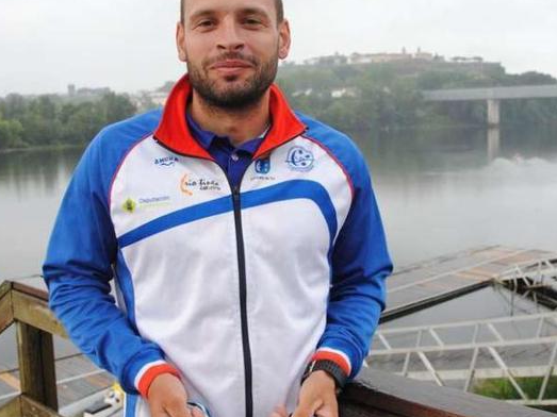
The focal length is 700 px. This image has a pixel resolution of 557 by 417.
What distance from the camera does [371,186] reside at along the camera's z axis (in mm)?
1569

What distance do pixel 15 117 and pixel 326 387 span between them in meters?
82.2

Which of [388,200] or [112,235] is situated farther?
[388,200]

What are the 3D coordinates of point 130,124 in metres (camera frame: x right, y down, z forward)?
(-0.32, -0.18, 1.53)

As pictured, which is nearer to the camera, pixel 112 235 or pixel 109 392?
pixel 112 235

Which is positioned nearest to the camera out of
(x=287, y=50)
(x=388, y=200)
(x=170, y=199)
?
(x=170, y=199)

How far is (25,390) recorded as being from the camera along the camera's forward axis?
2004 mm

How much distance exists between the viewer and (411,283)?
863 inches

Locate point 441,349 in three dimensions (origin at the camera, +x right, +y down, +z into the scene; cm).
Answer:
(261, 226, 1112)

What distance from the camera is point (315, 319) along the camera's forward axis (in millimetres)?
1463

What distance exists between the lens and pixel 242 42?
1481 mm

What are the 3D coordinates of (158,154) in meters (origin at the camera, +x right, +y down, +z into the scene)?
(-0.26, -0.12, 1.49)

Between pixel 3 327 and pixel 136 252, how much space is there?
0.85 metres

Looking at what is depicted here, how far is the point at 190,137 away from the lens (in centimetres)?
148

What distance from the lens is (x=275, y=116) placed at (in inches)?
60.8

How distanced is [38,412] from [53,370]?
0.39 feet

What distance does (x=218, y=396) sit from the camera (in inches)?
54.5

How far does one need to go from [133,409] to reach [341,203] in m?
0.61

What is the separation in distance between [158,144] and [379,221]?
0.53 meters

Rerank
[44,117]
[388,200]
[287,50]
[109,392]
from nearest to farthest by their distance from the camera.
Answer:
[287,50] < [109,392] < [388,200] < [44,117]

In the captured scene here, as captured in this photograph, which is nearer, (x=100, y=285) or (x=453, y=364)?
(x=100, y=285)

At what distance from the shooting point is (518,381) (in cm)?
1047

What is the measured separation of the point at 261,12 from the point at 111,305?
0.71 m
